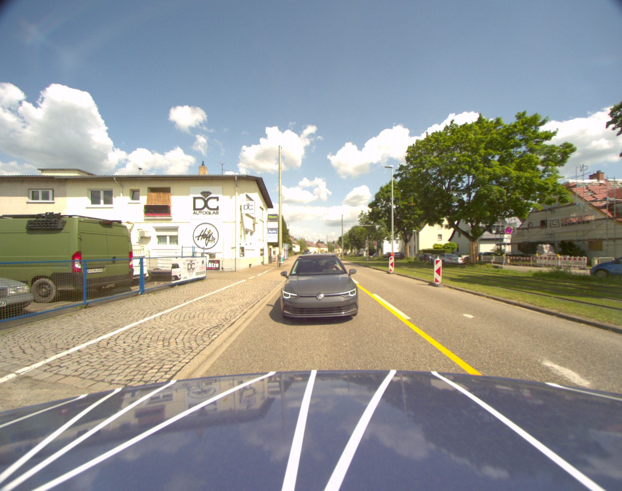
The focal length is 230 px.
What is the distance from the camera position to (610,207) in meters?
23.7

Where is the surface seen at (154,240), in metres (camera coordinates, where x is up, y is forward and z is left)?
(0.39, 18.26, 12.04)

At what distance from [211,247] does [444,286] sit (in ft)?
51.6

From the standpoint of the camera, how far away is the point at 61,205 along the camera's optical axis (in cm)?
1837

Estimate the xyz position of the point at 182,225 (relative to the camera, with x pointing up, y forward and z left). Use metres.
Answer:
(1.54, 18.13, 9.84)

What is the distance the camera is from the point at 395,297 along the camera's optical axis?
26.4ft

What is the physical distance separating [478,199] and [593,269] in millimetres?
9180

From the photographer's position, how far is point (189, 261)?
1099cm

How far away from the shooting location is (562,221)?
86.4 ft

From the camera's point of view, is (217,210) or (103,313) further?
(217,210)

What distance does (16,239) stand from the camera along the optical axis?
682 cm

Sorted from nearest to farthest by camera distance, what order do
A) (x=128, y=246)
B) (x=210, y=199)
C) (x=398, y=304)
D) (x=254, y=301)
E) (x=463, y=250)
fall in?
1. (x=398, y=304)
2. (x=254, y=301)
3. (x=128, y=246)
4. (x=210, y=199)
5. (x=463, y=250)

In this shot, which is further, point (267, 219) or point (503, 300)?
point (267, 219)

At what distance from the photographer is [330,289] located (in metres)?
5.10

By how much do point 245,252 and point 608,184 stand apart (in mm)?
41998

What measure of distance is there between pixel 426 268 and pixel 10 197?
34.8 metres

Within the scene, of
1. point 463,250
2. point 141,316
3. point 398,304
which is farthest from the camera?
point 463,250

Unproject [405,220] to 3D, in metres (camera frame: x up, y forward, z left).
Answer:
(3.86, 36.40, -14.72)

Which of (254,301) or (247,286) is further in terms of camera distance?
(247,286)

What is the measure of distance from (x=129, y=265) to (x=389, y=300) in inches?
366

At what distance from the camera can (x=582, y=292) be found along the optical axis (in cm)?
925

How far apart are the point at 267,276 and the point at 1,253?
10834mm

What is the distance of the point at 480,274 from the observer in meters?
16.5
